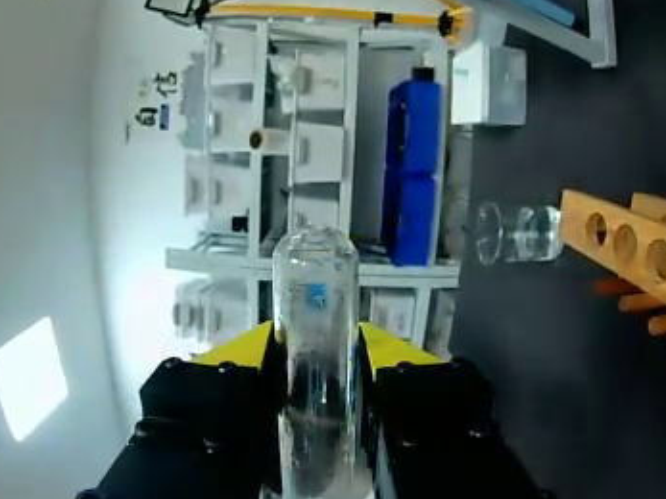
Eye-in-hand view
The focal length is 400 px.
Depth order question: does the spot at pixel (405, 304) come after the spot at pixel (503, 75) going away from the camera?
Yes
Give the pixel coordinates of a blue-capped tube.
No blue-capped tube in view, so I can't say.
